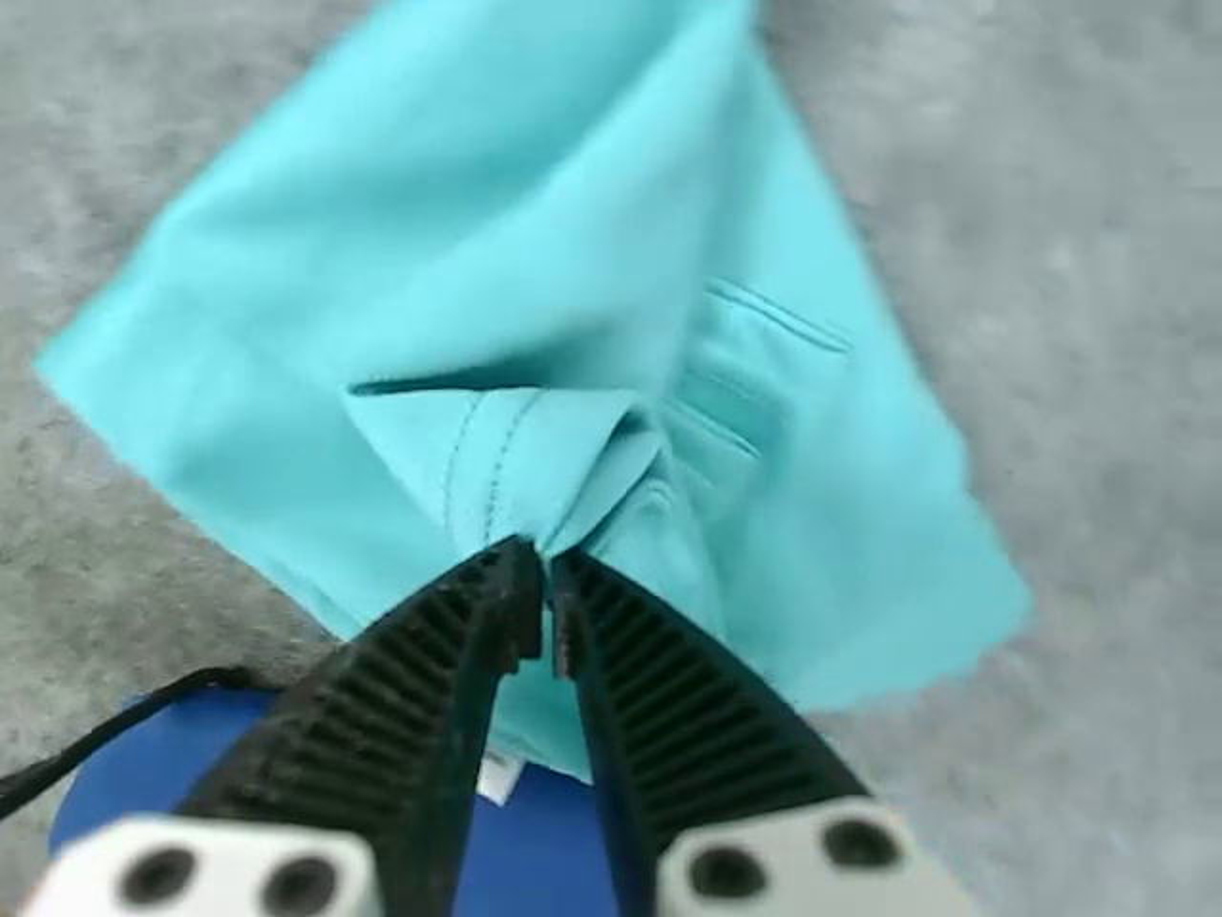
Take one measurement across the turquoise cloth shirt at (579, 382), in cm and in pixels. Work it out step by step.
Physical span ≈ 13.4 cm
Endpoints: (230, 549), (857, 250)
Span in the image = √((857 - 230)² + (549 - 250)²) = 695 px
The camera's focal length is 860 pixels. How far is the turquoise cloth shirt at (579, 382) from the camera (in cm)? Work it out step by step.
Depth = focal length · physical span / span in the image = 860 · 13.4 / 695 = 16.6 cm
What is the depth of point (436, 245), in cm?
15.6
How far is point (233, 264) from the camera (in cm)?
15.4
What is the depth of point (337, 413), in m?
0.165
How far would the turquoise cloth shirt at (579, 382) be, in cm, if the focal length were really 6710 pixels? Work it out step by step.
Depth = focal length · physical span / span in the image = 6710 · 13.4 / 695 = 129.4 cm
